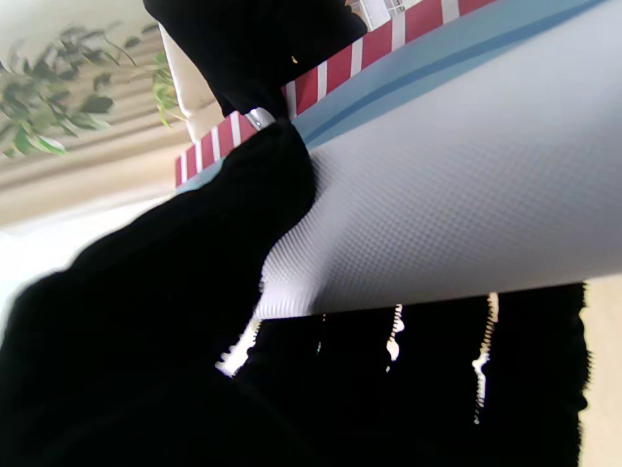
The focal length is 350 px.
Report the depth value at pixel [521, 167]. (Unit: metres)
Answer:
0.067 m
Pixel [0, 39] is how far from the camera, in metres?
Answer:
0.630 m
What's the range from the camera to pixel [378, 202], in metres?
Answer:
0.083 m
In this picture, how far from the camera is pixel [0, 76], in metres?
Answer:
0.619 m
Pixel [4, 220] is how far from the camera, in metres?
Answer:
0.598 m
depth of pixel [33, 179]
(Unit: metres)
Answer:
0.601 m
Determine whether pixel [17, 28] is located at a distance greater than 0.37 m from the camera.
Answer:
yes
